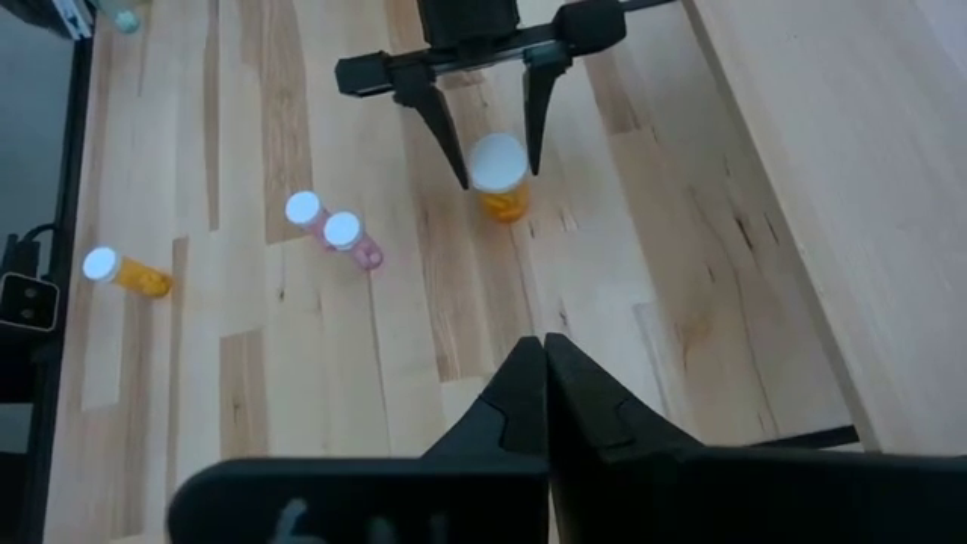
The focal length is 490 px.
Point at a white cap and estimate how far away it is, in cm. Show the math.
Position in the image: (499, 157)
Edges: (470, 163), (526, 163)
Size in pixels = 526 − 470 = 56 px
Actual size ≈ 4.0 cm
Distance from the camera = focal length × actual size ÷ size in pixels = 490 × 4.0 ÷ 56 = 35.0 cm
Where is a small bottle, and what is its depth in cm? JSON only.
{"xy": [109, 269], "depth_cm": 36.5}
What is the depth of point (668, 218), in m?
0.392
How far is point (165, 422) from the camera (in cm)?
38.7
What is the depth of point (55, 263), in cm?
43.8
